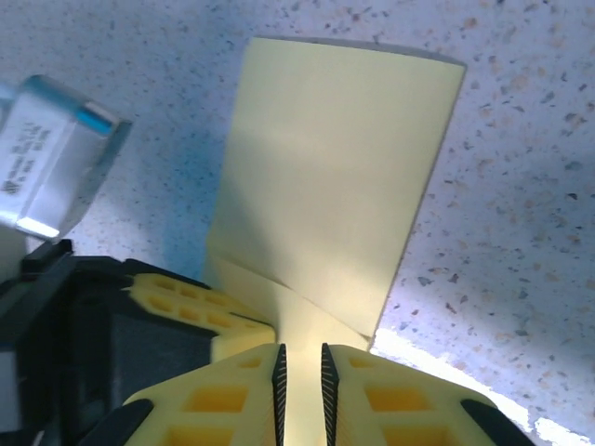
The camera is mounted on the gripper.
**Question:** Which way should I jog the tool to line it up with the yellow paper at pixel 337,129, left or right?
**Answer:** right

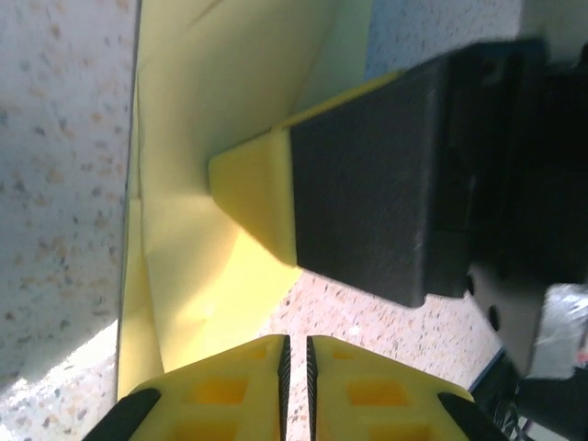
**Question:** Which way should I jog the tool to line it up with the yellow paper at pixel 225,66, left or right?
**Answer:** left

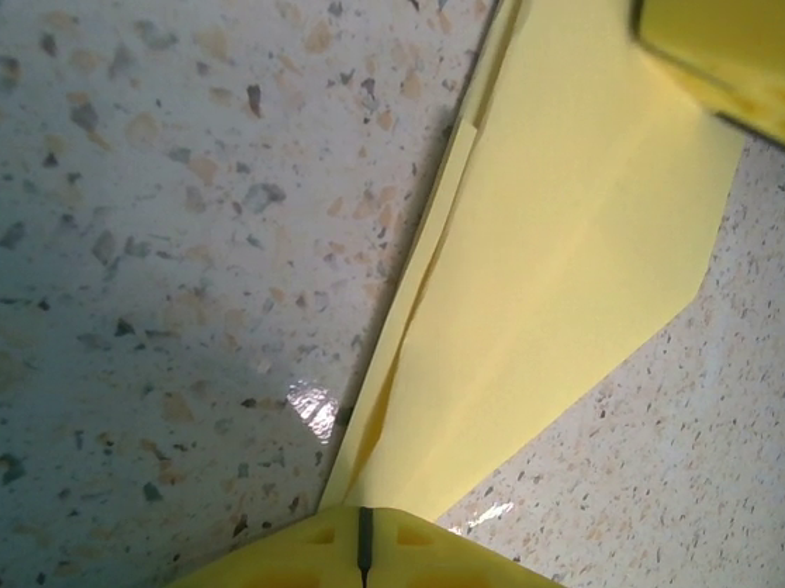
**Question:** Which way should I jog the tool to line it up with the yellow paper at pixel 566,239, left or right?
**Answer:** right

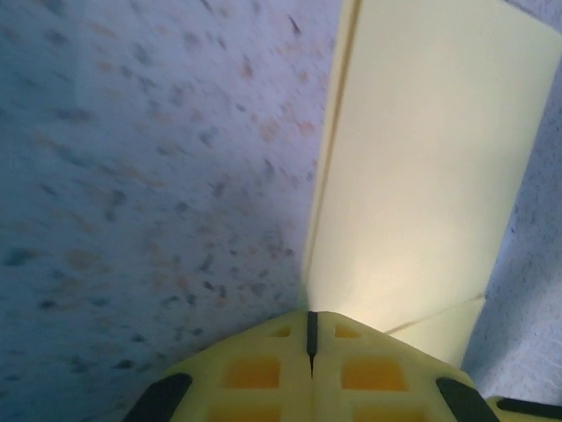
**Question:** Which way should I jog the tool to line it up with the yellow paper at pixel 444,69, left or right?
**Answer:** right

